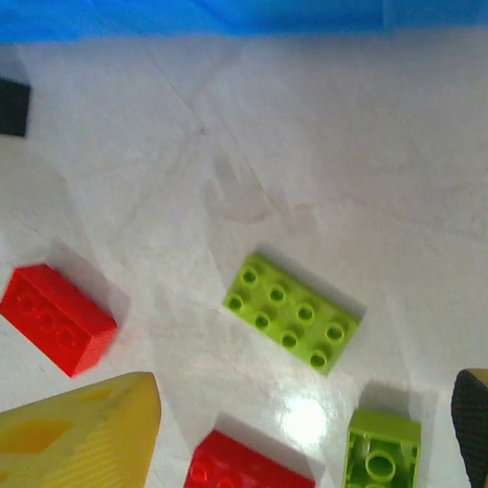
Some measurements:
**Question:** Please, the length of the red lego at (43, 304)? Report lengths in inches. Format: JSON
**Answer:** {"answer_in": 2.7}

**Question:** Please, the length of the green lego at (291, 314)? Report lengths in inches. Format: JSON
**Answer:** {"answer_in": 2.4}

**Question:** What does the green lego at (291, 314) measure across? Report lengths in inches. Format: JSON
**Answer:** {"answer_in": 1.3}

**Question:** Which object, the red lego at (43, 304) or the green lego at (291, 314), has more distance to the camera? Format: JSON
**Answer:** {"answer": "red lego"}

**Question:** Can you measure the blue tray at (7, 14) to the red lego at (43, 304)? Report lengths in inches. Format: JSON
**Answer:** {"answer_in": 5.8}

